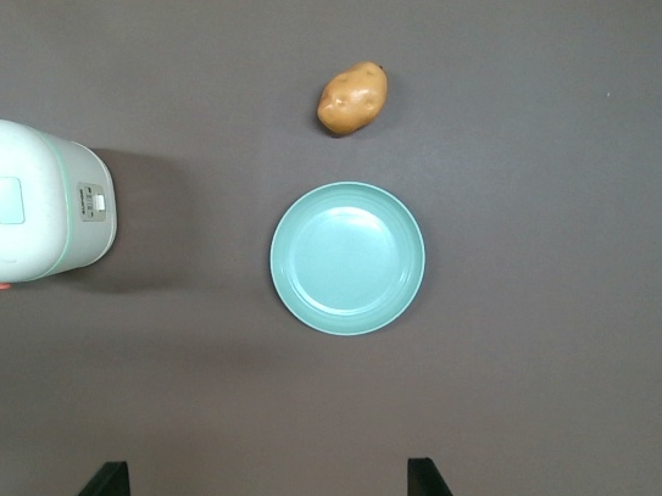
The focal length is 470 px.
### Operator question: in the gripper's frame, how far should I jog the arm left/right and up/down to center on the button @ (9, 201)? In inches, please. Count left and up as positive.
[+10.8, +4.1]

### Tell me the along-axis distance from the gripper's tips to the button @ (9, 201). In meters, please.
0.307

